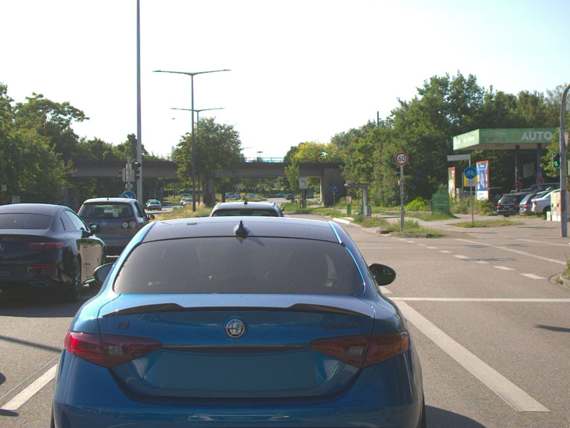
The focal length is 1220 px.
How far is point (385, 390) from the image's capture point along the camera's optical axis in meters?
5.37

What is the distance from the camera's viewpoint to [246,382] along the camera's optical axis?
536cm

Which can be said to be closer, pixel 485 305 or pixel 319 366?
pixel 319 366

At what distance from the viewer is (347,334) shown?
5.35 meters

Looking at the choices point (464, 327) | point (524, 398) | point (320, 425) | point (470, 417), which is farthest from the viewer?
point (464, 327)

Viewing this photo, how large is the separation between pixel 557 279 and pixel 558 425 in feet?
50.6

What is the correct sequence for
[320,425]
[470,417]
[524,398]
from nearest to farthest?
1. [320,425]
2. [470,417]
3. [524,398]

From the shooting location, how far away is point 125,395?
5347 millimetres

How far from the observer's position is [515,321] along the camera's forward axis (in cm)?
1577

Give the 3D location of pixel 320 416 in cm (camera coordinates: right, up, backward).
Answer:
(16, -87, -531)

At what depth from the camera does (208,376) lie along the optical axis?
533cm

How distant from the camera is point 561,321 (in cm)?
1573

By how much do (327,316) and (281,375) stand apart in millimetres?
369

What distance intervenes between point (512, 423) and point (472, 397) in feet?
3.99

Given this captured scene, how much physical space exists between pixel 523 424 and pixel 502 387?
1693mm

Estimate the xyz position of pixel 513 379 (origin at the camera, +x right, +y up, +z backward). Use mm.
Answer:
(1987, -1426, -10604)

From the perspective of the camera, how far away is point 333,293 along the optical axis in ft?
18.9

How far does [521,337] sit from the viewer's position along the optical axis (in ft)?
45.8

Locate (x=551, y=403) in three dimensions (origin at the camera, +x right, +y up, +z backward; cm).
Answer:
(204, -144, -934)

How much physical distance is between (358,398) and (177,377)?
2.68 ft

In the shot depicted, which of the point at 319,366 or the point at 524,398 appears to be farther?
the point at 524,398

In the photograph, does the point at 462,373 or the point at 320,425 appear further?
the point at 462,373

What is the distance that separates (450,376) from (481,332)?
3773mm
